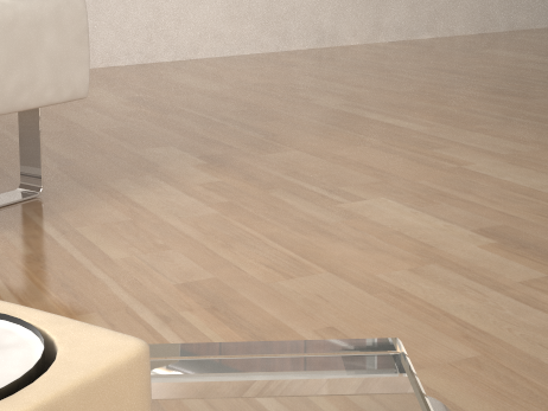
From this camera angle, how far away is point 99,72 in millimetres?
3458

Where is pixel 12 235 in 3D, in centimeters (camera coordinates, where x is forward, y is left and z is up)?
(166, 41, -5)

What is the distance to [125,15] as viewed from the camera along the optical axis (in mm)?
3591

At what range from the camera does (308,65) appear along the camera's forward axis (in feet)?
11.5

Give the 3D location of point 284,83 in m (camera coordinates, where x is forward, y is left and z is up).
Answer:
(3.13, -0.03, 0.36)

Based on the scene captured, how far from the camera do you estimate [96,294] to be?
55.2 inches

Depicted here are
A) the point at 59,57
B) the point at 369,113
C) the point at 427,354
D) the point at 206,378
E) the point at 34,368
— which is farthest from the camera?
the point at 369,113

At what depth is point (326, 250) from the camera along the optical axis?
5.14 feet

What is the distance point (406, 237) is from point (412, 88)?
1.43 m

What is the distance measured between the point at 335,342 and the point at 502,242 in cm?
106

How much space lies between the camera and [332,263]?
4.96ft

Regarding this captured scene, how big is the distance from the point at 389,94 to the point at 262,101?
0.35 m

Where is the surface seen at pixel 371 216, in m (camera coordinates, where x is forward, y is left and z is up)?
(1.74, -0.16, -0.01)

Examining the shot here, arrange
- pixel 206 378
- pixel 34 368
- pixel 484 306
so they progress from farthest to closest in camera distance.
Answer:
pixel 484 306
pixel 206 378
pixel 34 368

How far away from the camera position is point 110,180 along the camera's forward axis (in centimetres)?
199

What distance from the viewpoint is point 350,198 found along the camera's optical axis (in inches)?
72.7

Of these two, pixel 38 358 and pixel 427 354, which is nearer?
pixel 38 358

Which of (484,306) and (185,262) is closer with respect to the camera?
(484,306)

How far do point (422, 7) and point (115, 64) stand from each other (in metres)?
1.32

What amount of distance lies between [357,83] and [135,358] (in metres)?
2.93

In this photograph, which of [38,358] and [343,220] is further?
[343,220]

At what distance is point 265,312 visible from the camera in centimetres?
134

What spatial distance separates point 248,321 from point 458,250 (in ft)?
1.29
